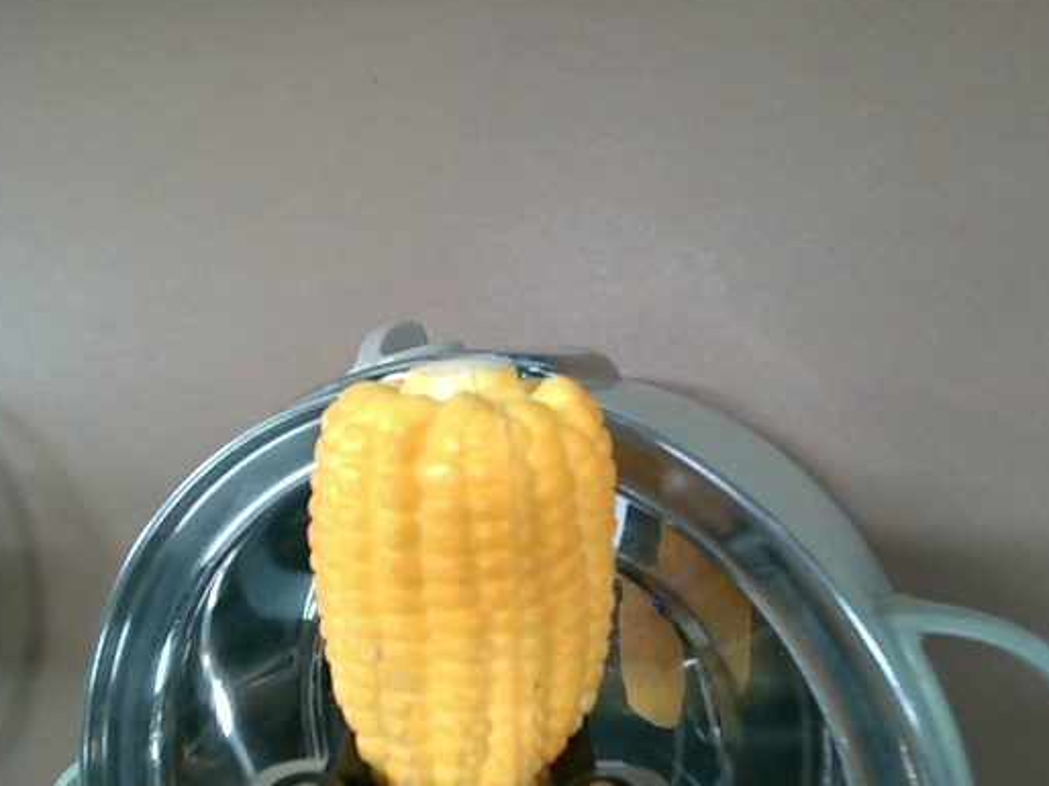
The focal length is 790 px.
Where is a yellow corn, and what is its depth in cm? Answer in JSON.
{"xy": [460, 566], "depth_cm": 11.1}
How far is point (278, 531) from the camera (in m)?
0.233
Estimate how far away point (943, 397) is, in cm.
27.7
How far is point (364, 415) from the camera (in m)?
0.116
